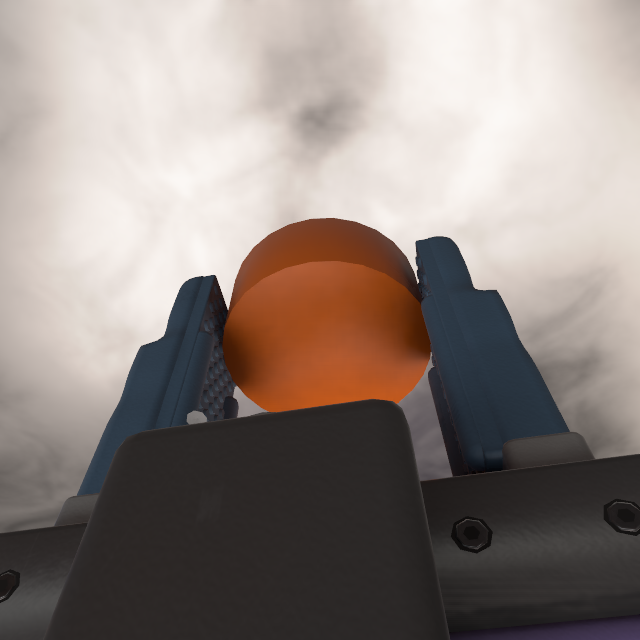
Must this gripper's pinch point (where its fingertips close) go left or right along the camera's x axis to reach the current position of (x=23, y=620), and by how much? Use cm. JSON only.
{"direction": "left", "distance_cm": 3.7}

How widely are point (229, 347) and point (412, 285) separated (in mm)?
51

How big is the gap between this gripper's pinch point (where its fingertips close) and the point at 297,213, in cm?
11.6

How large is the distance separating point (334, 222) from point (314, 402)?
49mm

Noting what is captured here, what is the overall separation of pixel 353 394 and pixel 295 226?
1.90 inches

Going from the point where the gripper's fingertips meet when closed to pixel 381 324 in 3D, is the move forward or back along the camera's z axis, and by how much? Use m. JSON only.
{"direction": "back", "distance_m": 0.024}

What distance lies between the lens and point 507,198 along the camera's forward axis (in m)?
0.261

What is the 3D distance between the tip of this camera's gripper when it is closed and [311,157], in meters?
0.113

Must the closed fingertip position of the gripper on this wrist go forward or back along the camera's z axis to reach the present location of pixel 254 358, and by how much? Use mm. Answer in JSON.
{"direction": "back", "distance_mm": 18}

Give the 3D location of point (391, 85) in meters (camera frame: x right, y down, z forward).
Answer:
(0.030, -0.100, 0.231)

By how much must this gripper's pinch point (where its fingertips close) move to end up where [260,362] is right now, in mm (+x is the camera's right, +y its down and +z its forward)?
(-16, 17, -18)

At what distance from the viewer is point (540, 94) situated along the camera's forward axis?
0.233m

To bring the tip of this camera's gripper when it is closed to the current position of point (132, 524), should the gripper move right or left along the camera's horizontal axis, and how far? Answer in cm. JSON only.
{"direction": "left", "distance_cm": 1.8}

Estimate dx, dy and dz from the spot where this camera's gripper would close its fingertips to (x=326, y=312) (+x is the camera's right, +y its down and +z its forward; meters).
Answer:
(0.001, 0.005, -0.027)

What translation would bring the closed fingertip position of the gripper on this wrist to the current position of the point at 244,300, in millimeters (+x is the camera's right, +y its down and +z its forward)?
(-20, 2, -23)

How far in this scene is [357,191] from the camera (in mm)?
258

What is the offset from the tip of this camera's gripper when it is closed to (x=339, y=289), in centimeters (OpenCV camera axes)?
(0.4, -0.1, -2.8)

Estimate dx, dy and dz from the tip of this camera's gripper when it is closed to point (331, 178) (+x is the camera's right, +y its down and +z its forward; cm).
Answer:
(0.5, -6.0, 9.6)

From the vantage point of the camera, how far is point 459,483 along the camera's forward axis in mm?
71

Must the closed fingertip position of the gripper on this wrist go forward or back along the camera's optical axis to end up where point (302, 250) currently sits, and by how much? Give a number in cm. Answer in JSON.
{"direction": "back", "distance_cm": 2.3}
